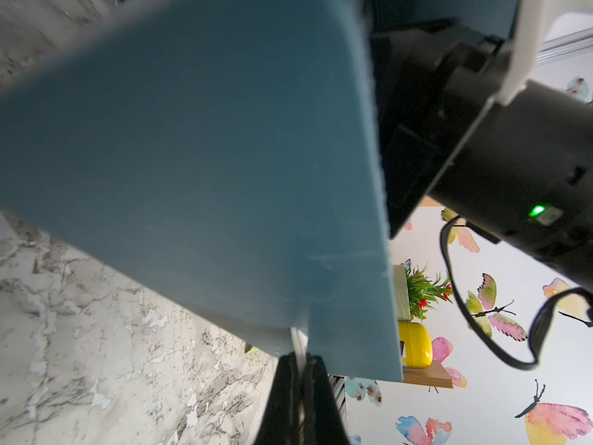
pixel (585, 69) depth estimate (m): 0.58
foreground pick, pixel (79, 308) vs pixel (300, 376): pixel (300, 376)
Euclidean distance pixel (17, 226) to pixel (48, 418) (m): 0.08
measured depth of pixel (17, 226) (m): 0.10
